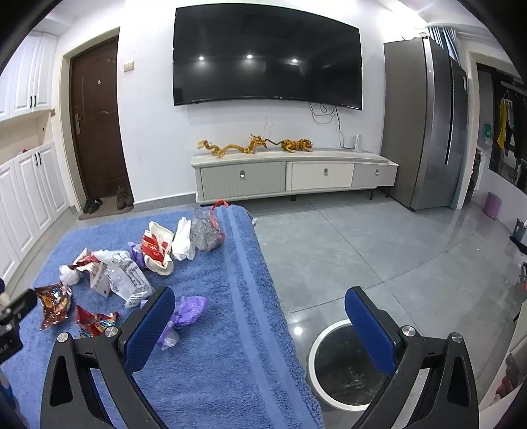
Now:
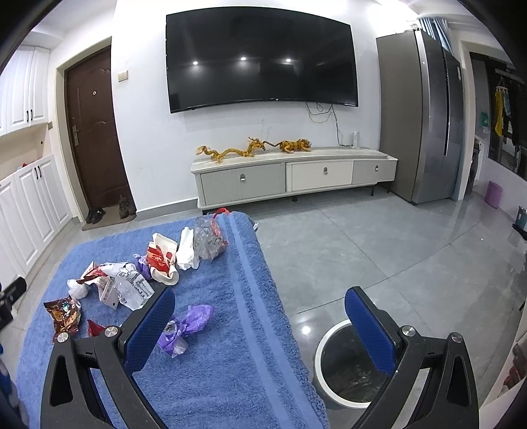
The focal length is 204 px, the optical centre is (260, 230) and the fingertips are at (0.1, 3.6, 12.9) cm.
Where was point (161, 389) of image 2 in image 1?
[149, 382]
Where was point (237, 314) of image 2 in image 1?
[232, 307]
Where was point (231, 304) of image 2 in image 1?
[226, 297]
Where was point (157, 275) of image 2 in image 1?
[152, 264]
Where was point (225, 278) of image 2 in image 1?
[221, 270]
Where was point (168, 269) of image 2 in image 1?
[163, 259]
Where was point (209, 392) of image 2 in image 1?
[200, 388]
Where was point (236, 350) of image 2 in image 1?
[229, 345]
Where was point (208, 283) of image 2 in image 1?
[203, 274]
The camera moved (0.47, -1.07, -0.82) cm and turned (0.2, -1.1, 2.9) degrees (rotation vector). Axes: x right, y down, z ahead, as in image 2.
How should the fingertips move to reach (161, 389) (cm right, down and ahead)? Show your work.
Same point in image 1: (149, 382)
Lens distortion: too large to triangulate
Estimated depth ≈ 17.3 cm
Right of the camera ≈ -12.2 cm
Down from the camera ≈ 19.8 cm
From the fingertips = (right, down, depth) − fingertips = (-12.2, 19.8, 17.3) − (0.1, 3.6, 12.9) = (-12.3, 16.2, 4.4) cm
Between the fingers? no
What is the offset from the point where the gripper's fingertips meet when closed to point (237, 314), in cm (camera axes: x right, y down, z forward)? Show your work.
Same point in image 1: (232, 307)
Lens distortion: small
Corrected for the turn = (232, 307) rotated by (-0.2, 1.1, -2.9) degrees = (240, 309)
Parallax in y = 309 − 314 = -5 px, too small to triangulate
Estimated depth ≈ 27.6 cm
Right of the camera ≈ -3.3 cm
Down from the camera ≈ 12.1 cm
From the fingertips = (right, down, depth) − fingertips = (-3.3, 12.1, 27.6) − (0.1, 3.6, 12.9) = (-3.4, 8.5, 14.7) cm
Between the fingers? no
